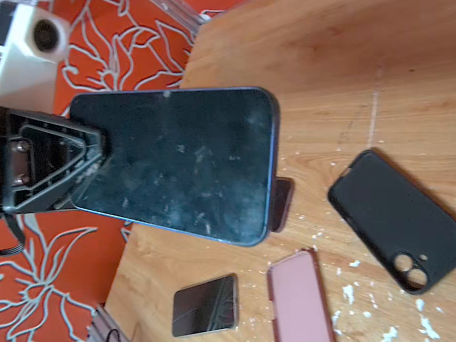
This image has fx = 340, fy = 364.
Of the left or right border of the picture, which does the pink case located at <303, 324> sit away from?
left

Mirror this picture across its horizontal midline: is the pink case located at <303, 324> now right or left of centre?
right

